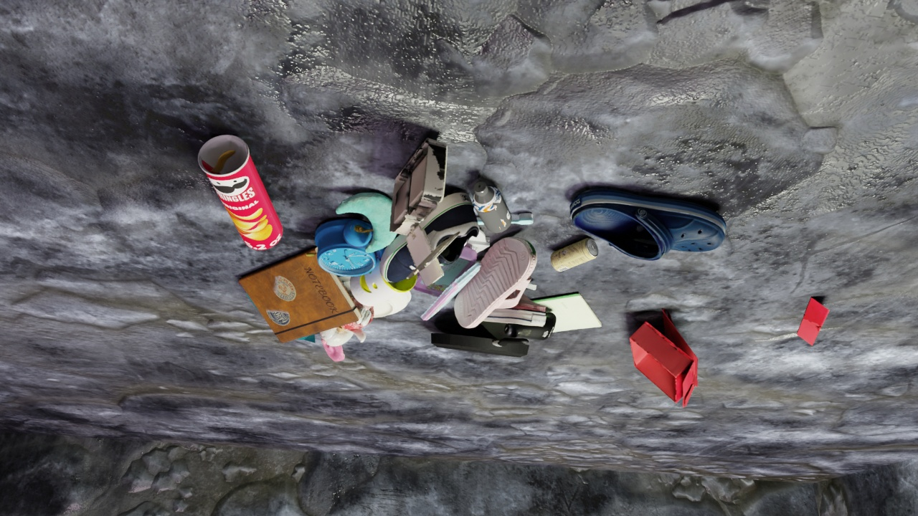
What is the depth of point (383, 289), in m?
1.19
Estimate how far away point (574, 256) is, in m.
1.14
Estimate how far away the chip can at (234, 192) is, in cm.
100.7
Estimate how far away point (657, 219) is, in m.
0.99
